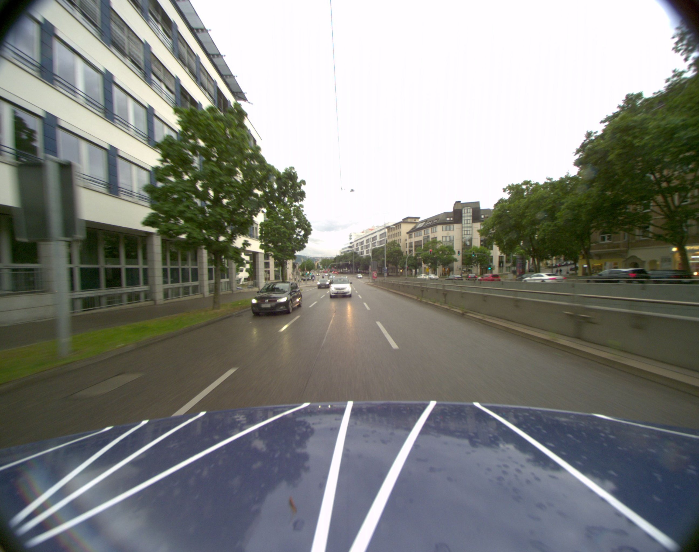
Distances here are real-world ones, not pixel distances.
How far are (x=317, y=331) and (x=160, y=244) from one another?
13.2 meters

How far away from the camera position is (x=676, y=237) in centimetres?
2303

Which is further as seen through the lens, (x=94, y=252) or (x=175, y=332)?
(x=94, y=252)

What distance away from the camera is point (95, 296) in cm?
1119

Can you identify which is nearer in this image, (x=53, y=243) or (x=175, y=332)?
(x=53, y=243)

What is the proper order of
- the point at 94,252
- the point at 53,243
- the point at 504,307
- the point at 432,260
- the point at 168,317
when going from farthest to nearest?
1. the point at 432,260
2. the point at 94,252
3. the point at 168,317
4. the point at 504,307
5. the point at 53,243

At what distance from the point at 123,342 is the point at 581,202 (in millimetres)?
35797

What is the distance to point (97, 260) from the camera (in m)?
13.1

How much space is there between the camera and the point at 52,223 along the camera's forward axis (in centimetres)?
484

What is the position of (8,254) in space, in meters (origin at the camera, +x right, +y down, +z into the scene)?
(-13.48, -0.94, 9.67)

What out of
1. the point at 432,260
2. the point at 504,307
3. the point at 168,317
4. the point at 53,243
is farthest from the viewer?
the point at 432,260

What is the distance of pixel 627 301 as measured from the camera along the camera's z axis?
11987mm

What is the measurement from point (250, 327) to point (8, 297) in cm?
805

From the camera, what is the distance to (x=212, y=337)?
7330 millimetres

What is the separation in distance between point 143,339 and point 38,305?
20.6 ft

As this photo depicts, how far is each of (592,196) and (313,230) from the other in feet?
90.2

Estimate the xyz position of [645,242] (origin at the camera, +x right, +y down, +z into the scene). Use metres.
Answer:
(35.97, -4.41, 29.99)

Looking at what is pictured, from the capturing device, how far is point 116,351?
18.7ft

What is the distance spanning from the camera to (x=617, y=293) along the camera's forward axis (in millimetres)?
12476

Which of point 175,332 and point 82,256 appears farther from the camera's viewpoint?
point 82,256

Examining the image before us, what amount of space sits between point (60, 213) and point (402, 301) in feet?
45.8

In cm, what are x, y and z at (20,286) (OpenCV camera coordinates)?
(-1259, 30, 935)

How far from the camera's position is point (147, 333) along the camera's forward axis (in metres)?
7.54
